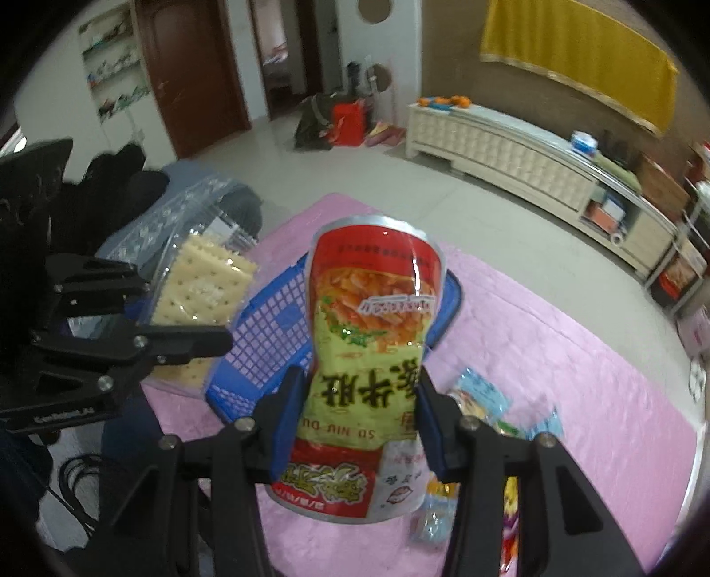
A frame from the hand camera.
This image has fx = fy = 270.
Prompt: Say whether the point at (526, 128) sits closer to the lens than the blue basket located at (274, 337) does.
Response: No.

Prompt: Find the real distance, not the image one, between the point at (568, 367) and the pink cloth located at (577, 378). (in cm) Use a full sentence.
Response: The point at (568, 367) and the pink cloth located at (577, 378) sit about 2.5 cm from each other.

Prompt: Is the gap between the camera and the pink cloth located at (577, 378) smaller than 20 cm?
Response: No.

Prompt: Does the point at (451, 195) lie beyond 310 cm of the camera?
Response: No.

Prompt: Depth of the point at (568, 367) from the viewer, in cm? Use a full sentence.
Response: From the viewpoint of this photo, the point at (568, 367) is 31.3 cm away.

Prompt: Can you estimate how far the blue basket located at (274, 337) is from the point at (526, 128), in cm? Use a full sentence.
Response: The direct distance between the point at (526, 128) and the blue basket located at (274, 337) works out to 154.2 cm.

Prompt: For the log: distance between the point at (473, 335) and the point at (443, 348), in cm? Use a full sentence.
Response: The real-world distance between the point at (473, 335) and the point at (443, 348) is approximately 5.1 cm.

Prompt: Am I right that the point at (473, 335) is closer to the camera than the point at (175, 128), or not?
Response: Yes.

